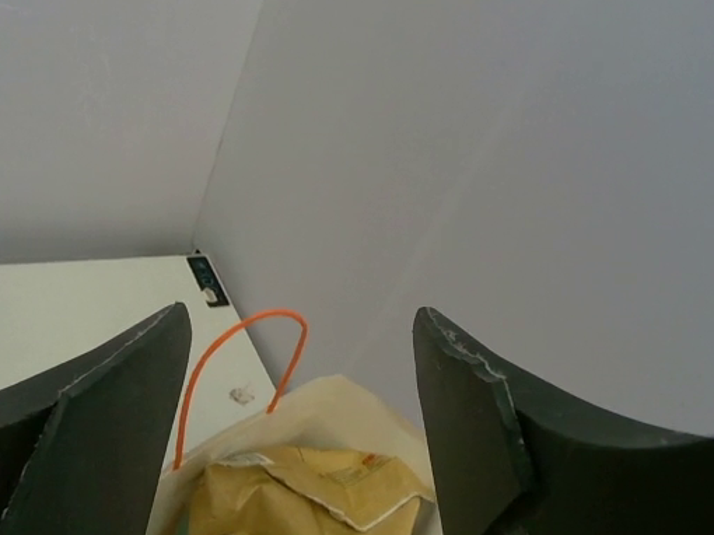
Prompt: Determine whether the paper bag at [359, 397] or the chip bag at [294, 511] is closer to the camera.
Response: chip bag

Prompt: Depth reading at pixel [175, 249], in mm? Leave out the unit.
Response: 884

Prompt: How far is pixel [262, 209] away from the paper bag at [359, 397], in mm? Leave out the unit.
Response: 385

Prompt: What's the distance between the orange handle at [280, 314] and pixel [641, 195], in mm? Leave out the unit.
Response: 458

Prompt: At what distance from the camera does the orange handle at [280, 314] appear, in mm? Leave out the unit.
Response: 711

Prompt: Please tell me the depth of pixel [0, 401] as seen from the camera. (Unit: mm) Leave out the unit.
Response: 80

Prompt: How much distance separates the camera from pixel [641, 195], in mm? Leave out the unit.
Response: 372

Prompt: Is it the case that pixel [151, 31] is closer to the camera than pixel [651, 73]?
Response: no

